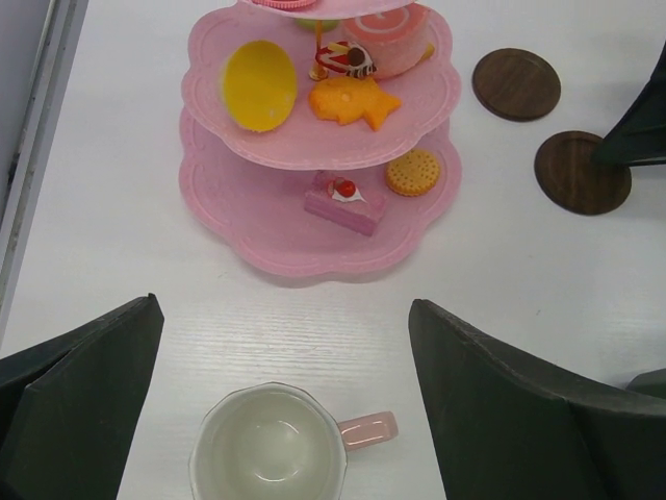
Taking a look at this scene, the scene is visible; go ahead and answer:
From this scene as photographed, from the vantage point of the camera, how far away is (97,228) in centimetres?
39.3

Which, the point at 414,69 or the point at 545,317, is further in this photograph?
the point at 545,317

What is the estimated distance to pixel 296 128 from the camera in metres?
0.314

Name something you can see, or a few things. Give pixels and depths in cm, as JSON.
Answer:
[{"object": "pink mug", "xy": [270, 449], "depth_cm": 32.2}]

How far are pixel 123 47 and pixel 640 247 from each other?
1.793 feet

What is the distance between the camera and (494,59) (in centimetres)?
48.5

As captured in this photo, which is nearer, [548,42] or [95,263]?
[95,263]

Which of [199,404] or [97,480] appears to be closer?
[97,480]

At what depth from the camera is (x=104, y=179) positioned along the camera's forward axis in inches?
16.17

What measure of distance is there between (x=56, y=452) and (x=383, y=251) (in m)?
0.330

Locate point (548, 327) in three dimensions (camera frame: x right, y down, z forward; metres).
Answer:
(0.181, 0.066, 0.392)

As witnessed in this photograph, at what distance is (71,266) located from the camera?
37.9 cm

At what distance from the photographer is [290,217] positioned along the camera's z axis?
15.95 inches

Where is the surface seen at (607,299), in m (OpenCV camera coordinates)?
(0.236, 0.043, 0.406)

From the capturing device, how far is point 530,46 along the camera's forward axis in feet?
1.651

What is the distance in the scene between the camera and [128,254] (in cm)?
38.6

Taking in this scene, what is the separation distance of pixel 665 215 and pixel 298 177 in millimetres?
344

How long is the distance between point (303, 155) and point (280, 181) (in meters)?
0.124
